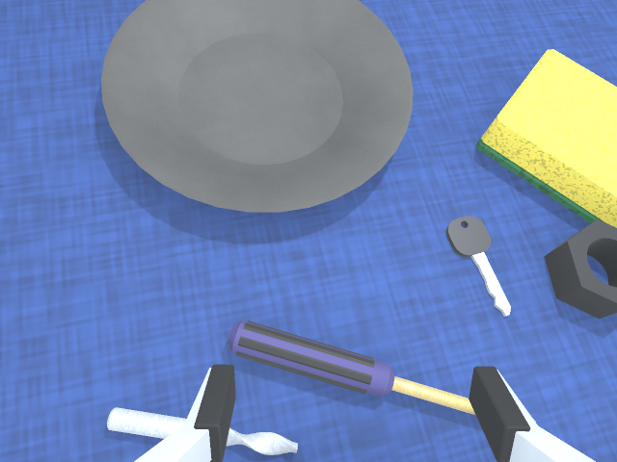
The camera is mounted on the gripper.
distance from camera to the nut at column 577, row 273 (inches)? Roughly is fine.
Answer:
approx. 9 in
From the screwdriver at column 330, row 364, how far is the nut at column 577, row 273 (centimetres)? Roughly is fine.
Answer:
approx. 12 cm
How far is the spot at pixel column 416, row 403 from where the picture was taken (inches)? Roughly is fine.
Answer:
approx. 8 in
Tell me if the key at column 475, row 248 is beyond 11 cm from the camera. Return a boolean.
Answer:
true
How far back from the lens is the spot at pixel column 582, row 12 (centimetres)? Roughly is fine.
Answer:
approx. 32 cm
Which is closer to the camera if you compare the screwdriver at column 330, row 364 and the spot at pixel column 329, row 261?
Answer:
the screwdriver at column 330, row 364
